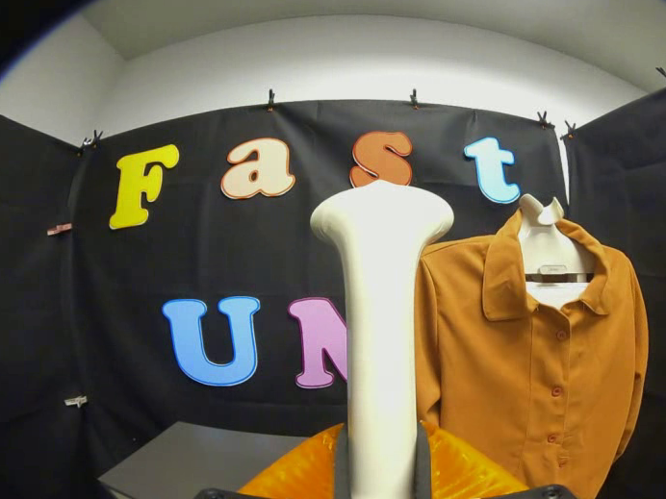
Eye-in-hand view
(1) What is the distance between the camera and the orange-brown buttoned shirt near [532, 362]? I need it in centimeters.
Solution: 34.3
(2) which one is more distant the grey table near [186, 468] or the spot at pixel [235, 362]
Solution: spot at pixel [235, 362]
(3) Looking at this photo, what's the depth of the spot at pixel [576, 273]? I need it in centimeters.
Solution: 37.1
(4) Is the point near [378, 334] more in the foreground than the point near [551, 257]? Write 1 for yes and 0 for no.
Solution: 1
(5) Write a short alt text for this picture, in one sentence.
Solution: A gripper holds up a white object with a flared top beside a hanging shirt, in front of black curtains with colourful letters.
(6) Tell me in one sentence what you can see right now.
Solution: I can see a white, wide-topped object between my orange gripper fingers, an orange-brown shirt hanging on the right, a grey table below, and black curtains decorated with large coloured letters.
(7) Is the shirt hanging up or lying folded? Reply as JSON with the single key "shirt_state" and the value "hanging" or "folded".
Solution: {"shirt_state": "hanging"}
